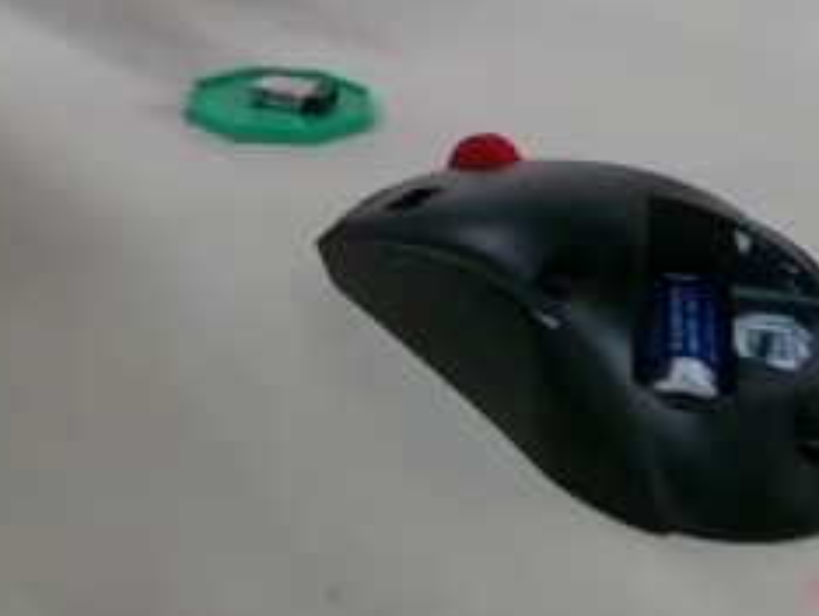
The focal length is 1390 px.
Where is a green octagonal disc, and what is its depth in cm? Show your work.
Position in the image: (225, 110)
Edge pixels: (187, 105), (372, 105)
Apparent size = 372 - 187 = 185 px
Actual size ≈ 4.7 cm
Depth = focal length * actual size / apparent size = 1390 * 4.7 / 185 = 35.3 cm
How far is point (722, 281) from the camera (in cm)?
20.8
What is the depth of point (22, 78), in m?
0.370
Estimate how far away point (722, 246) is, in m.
0.213
